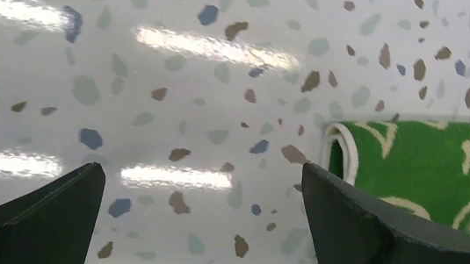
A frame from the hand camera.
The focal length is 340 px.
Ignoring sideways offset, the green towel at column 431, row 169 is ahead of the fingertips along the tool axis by 3.1 in.
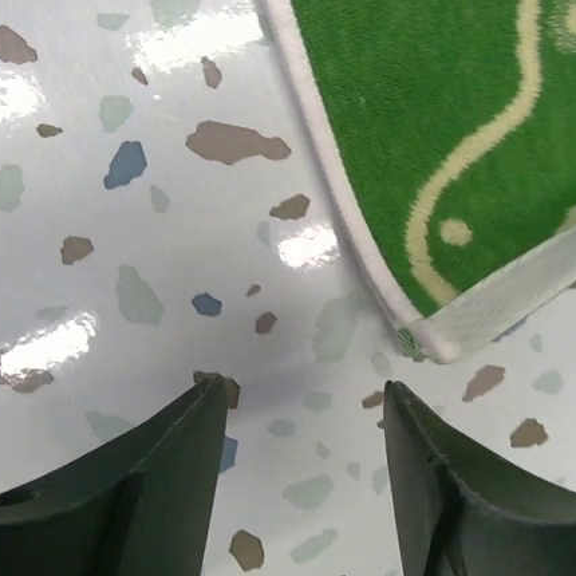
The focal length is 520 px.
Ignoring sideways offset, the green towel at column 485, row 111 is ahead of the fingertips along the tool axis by 3.2 in.
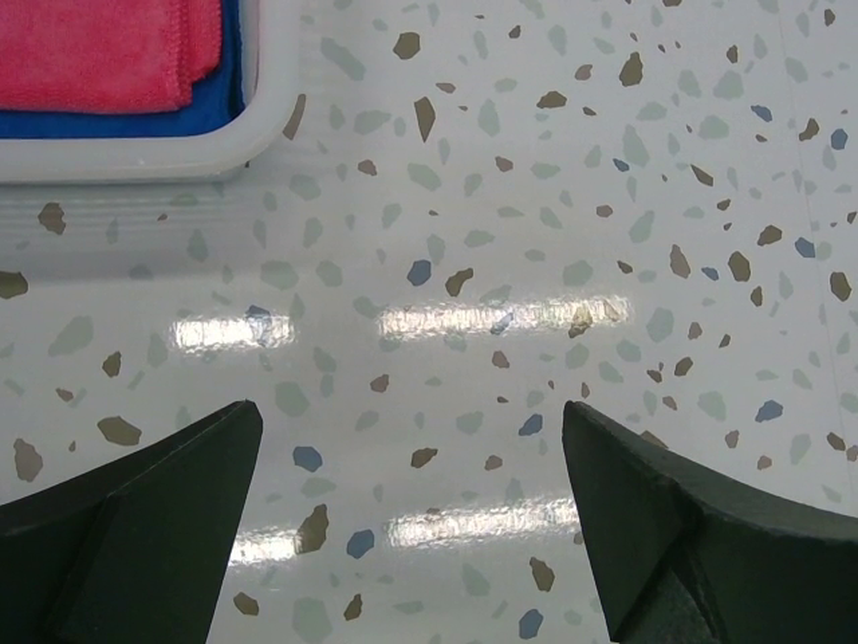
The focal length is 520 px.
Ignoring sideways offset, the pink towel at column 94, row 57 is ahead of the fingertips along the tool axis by 6.8 in.
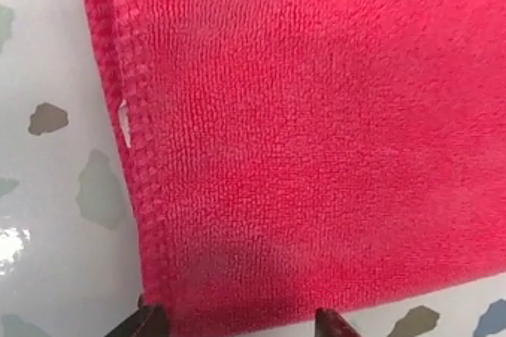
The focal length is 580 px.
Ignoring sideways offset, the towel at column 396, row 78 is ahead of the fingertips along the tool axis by 2.1 in.
